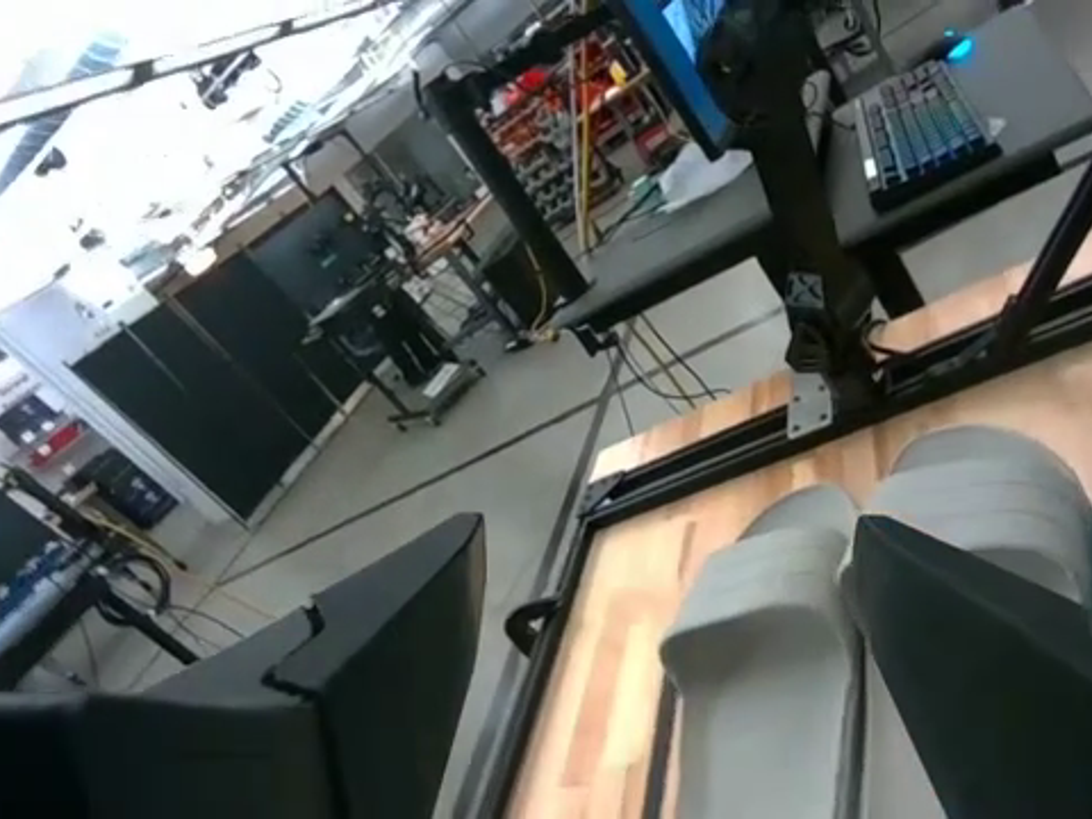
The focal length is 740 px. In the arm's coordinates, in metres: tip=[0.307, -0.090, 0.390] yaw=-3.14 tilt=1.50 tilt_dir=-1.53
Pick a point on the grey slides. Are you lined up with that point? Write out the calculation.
Grey slides: pixel (783, 615)
Going straight down, the gripper lands: below the picture
Offset right in the picture ≈ -0.025 m
Offset up in the picture ≈ 0.192 m
Picture right, in the arm's axes = (cos(yaw), sin(yaw)) = (cos(-3.14), sin(-3.14)) = (-1.000, -0.002)
Picture up, in the arm's axes = (-sin(yaw), cos(yaw)) = (0.002, -1.000)
Move = offset right × picture right + offset up × picture up = -0.025 × (-1.000, -0.002) + 0.192 × (0.002, -1.000) = (0.025, -0.192) m
New position = tip + move = (0.307, -0.090) + (0.025, -0.192) = (0.332, -0.282) m
Distance to move = √(0.025² + (-0.192)²) = 0.194 m
Lined up (within 0.02 m)? 0.194 ≥ 0.02, so no
